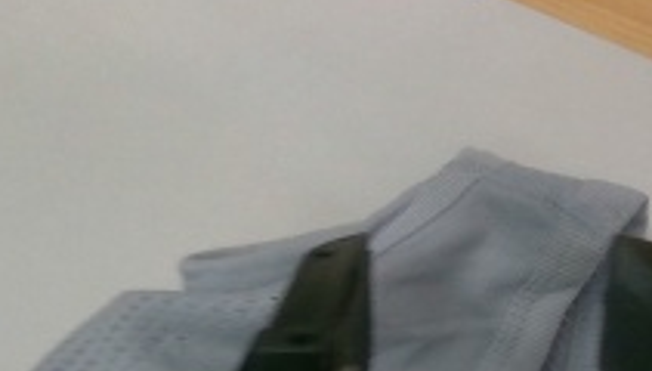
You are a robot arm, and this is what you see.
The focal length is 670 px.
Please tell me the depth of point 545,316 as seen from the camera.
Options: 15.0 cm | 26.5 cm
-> 15.0 cm
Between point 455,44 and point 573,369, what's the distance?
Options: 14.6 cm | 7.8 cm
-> 14.6 cm
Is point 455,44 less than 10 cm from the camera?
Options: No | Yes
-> No
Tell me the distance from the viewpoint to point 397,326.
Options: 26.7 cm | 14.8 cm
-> 14.8 cm
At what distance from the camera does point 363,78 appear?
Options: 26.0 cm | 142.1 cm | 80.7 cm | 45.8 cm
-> 26.0 cm
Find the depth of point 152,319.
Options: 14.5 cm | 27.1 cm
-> 14.5 cm
